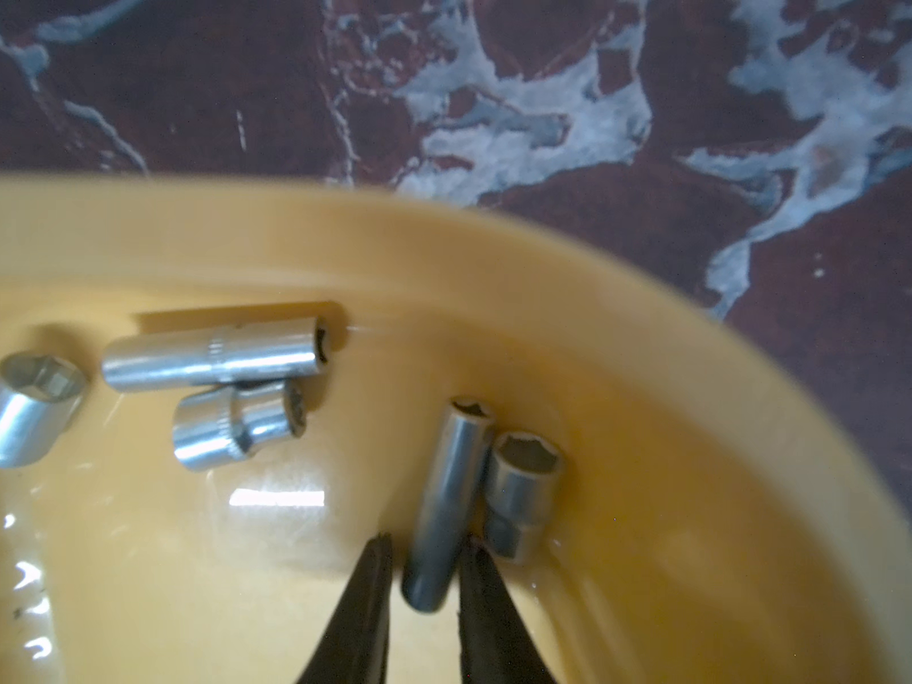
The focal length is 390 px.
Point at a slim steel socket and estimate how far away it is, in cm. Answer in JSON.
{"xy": [254, 352], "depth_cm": 8.3}
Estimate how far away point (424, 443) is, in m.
0.094
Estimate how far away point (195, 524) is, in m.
0.099
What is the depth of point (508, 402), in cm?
9.2
